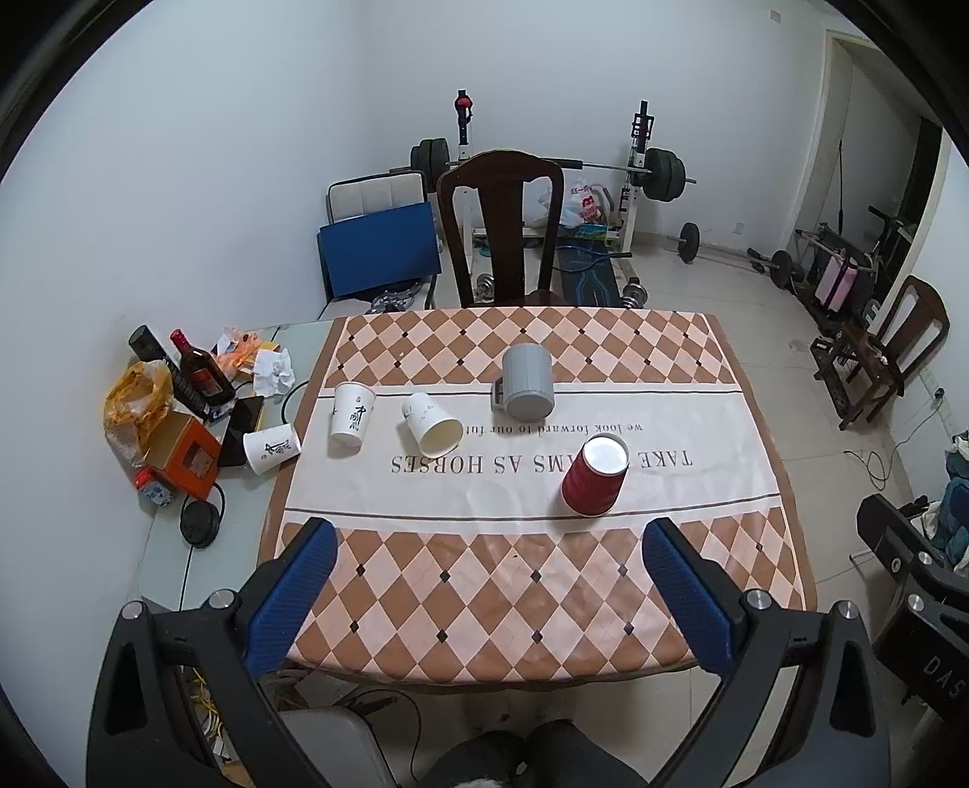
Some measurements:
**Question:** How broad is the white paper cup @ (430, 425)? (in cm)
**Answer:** I'd estimate 6.2 cm.

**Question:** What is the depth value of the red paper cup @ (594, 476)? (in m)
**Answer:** Approximately 0.433 m.

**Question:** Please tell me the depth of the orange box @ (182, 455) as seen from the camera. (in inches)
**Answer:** Looks like 18.4 in.

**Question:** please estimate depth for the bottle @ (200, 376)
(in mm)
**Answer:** It's 586 mm away.

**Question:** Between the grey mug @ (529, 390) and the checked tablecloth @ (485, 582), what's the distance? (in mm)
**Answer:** Close to 281 mm.

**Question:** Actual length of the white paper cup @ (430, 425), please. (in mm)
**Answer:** around 102 mm

